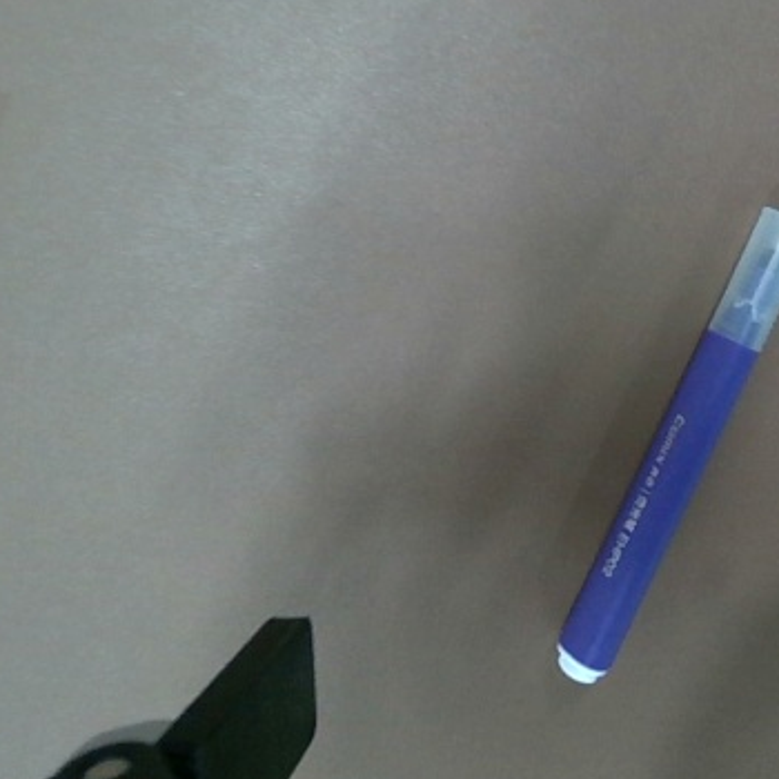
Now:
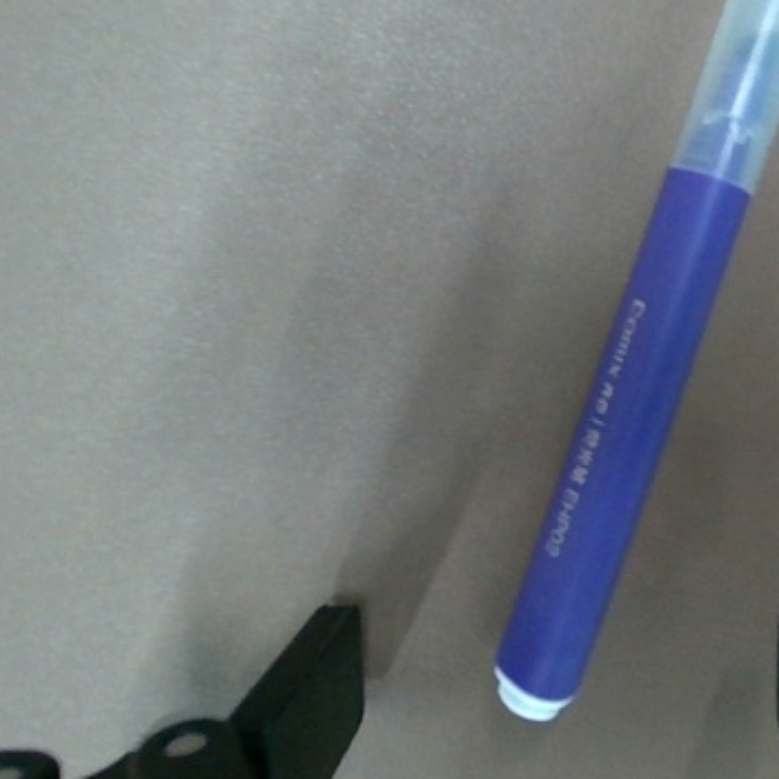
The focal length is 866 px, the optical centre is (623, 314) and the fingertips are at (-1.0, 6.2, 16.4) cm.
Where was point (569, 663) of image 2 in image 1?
[610, 647]
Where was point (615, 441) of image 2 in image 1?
[656, 505]
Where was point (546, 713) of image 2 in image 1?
[591, 678]
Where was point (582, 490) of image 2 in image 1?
[631, 535]
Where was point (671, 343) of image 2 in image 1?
[700, 446]
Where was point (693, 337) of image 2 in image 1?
[713, 442]
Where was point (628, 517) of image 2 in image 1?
[658, 555]
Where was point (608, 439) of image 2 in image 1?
[652, 503]
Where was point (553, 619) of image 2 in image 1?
[602, 618]
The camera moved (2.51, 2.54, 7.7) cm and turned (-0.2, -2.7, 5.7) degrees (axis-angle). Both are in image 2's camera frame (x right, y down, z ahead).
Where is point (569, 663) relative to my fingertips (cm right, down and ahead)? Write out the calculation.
Same point in image 1: (610, 647)
Lens distortion: small
Corrected for the turn = (610, 647) rotated by (0.2, 2.7, -5.7) degrees = (684, 642)
Disparity in x = 684 - 569 = 115 px
Pixels from centre = 684 - 623 = 61 px
Depth = (focal length * move right - pixels from centre * move ahead) / disparity = (866 * 2.51 - 61 * 7.7) / 115 = (2173.66 - 469.7) / 115 = 1703.96 / 115 = 14.8 cm
Right of the camera = (x - centre x) * depth / focal length = (569 - 623) * 14.8 / 866 = -0.9 cm
Down from the camera = (y - centre y) * depth / focal length = (663 - 314) * 14.8 / 866 = 6.0 cm
From the fingertips = (right, down, depth) - fingertips = (-0.9, 6.0, 14.8) - (-1.0, 6.2, 16.4) = (0.1, -0.2, -1.6) cm
Between the fingers? yes
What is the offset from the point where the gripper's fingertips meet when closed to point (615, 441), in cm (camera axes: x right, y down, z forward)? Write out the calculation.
Same point in image 1: (656, 505)
Lens distortion: small
Corrected for the turn = (656, 505) rotated by (0.2, 2.7, -5.7) degrees = (716, 496)
Disparity in x = 716 - 615 = 101 px
Pixels from centre = 716 - 623 = 93 px
Depth = (focal length * move right - pixels from centre * move ahead) / disparity = (866 * 2.51 - 93 * 7.7) / 101 = (2173.66 - 716.1) / 101 = 1457.56 / 101 = 14.4 cm
Right of the camera = (x - centre x) * depth / focal length = (615 - 623) * 14.4 / 866 = -0.1 cm
Down from the camera = (y - centre y) * depth / focal length = (441 - 314) * 14.4 / 866 = 2.1 cm
From the fingertips = (right, down, depth) - fingertips = (-0.1, 2.1, 14.4) - (-1.0, 6.2, 16.4) = (0.9, -4.1, -2.0) cm
Between the fingers? no
